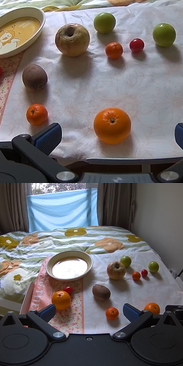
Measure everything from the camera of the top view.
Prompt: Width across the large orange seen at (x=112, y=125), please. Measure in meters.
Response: Edge to edge, the large orange seen at (x=112, y=125) spans 0.057 m.

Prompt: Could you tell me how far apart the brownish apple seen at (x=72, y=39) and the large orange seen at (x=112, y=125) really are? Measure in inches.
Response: The real-world distance between the brownish apple seen at (x=72, y=39) and the large orange seen at (x=112, y=125) is approximately 7.4 in.

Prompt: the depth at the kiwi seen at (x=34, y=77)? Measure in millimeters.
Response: The camera sees the kiwi seen at (x=34, y=77) at a depth of 307 mm.

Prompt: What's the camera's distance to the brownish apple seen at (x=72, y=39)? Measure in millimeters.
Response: From the viewpoint of this photo, the brownish apple seen at (x=72, y=39) is 335 mm away.

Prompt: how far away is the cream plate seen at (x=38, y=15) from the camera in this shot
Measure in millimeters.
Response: The camera sees the cream plate seen at (x=38, y=15) at a depth of 438 mm.

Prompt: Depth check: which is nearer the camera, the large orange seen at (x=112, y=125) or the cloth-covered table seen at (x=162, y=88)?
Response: Between the large orange seen at (x=112, y=125) and the cloth-covered table seen at (x=162, y=88), the one that comes first in depth is the large orange.

